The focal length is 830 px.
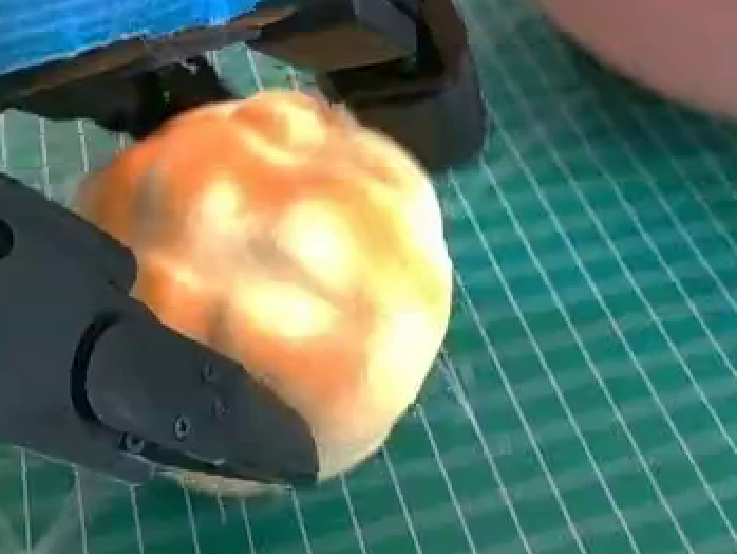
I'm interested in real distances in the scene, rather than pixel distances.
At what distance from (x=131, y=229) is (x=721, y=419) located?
0.13 metres

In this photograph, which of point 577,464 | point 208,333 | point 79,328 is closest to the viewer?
point 79,328

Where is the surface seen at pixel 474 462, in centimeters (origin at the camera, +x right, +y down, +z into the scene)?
(2.1, 3.6, 16.8)

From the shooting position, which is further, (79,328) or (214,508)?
(214,508)

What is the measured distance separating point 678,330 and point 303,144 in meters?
0.10

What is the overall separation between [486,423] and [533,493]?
16 millimetres

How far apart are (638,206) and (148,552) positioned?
0.461 feet

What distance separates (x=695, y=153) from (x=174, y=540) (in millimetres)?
163

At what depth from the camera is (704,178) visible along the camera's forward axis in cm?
21.9

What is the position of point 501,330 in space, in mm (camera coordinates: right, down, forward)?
(29, 12, 185)

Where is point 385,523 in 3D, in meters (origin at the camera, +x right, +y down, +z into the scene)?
(0.003, 0.046, 0.158)

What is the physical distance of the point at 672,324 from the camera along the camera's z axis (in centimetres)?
19.1

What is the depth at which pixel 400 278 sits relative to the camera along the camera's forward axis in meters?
0.13

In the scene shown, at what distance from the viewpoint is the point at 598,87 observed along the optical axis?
0.24 m

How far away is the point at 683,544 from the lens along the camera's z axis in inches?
6.35

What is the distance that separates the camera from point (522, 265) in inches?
7.74

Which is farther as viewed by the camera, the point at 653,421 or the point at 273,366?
the point at 653,421

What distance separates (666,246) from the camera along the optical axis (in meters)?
0.20

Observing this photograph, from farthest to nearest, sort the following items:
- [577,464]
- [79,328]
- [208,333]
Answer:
[577,464] → [208,333] → [79,328]

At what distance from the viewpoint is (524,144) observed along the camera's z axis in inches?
8.67

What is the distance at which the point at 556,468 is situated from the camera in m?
0.17

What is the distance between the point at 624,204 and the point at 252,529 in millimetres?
121
